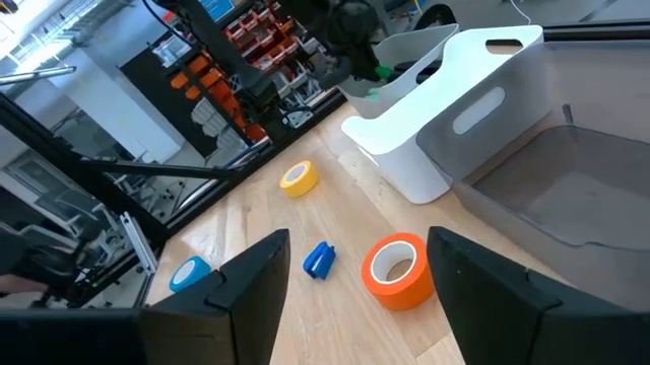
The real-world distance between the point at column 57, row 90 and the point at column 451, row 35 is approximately 197.2 in.
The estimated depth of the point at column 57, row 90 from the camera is 155.6 in.
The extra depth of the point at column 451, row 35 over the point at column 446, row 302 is 13.6 in.
